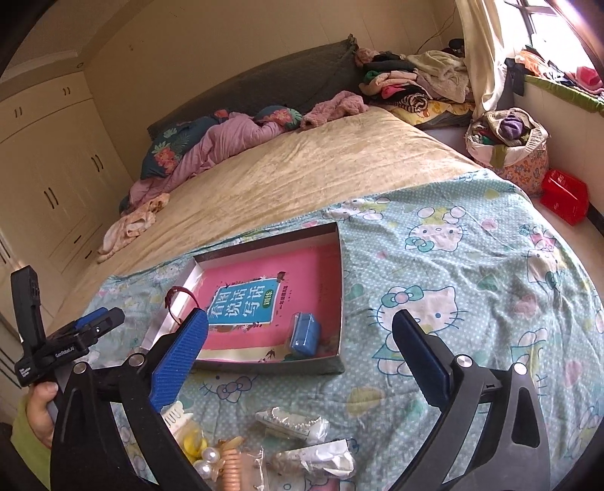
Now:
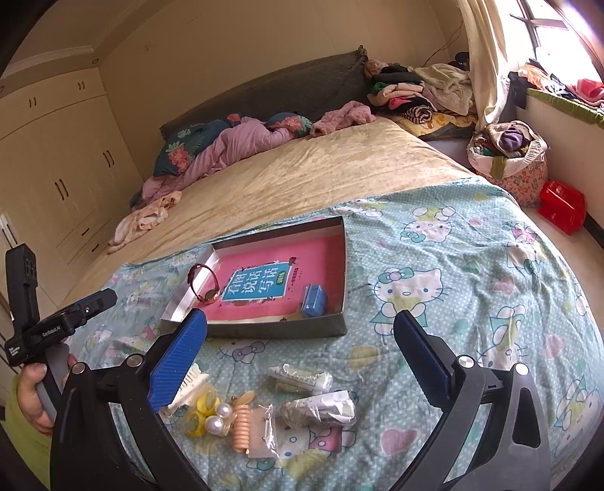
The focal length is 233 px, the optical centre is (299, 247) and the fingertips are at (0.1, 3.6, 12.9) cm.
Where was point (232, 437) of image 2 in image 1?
[222, 482]
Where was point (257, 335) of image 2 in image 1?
[243, 369]
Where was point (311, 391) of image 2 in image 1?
[304, 440]
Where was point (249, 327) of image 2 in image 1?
[232, 363]
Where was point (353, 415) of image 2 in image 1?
[352, 468]
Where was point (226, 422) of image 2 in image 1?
[214, 467]
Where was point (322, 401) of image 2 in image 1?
[317, 455]
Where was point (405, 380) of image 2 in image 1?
[412, 429]
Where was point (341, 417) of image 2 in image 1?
[338, 471]
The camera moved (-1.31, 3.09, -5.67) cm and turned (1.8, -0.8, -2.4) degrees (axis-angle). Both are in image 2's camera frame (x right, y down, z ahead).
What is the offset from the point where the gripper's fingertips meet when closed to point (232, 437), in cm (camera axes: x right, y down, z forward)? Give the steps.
Match in image 1: (222, 482)
Lens distortion: too large to triangulate
Depth by eye ≈ 17.5 cm
Right of the camera ≈ -7.0 cm
Down from the camera ≈ 19.8 cm
Offset = (right, down, depth) - fingertips = (-7.0, 19.8, 17.5) - (0.1, 3.6, 12.9) = (-7.1, 16.2, 4.6) cm
Between the fingers? no
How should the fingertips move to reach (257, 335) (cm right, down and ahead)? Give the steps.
Match in image 1: (243, 369)
Lens distortion: too large to triangulate
Depth by eye ≈ 28.4 cm
Right of the camera ≈ -5.5 cm
Down from the camera ≈ 11.4 cm
Offset = (right, down, depth) - fingertips = (-5.5, 11.4, 28.4) - (0.1, 3.6, 12.9) = (-5.6, 7.8, 15.5) cm
Between the fingers? no
